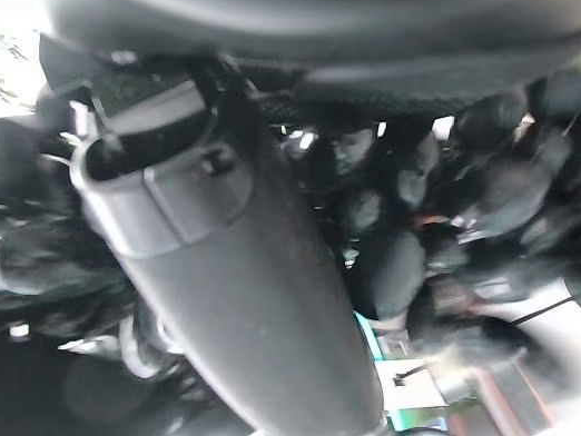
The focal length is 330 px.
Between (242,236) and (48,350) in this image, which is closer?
(242,236)

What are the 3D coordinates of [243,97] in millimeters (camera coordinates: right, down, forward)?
(-9, -22, 63)

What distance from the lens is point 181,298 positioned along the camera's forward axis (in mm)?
70

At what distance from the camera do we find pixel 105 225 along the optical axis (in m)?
0.064

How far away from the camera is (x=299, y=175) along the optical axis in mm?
97

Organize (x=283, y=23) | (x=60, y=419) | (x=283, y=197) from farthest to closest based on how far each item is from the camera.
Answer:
(x=60, y=419)
(x=283, y=197)
(x=283, y=23)

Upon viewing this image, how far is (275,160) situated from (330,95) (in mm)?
17

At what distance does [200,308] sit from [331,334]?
0.110ft

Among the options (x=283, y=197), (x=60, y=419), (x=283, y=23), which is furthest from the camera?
(x=60, y=419)

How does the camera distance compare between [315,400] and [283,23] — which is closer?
[283,23]

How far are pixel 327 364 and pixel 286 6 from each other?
0.078m

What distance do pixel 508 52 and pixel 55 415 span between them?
0.539 feet

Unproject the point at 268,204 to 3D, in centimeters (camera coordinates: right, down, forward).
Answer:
(-0.4, -0.3, 6.8)

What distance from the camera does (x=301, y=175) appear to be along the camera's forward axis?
0.098 meters

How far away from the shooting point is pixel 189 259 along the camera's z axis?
65 millimetres

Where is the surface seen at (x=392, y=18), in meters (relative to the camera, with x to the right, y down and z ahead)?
(0.015, -0.029, 0.048)

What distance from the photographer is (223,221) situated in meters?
0.063

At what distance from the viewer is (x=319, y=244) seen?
8.3 centimetres

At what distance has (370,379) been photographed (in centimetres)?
10.2

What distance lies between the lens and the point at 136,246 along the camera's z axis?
0.214ft

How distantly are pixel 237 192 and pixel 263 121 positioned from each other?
0.017 m
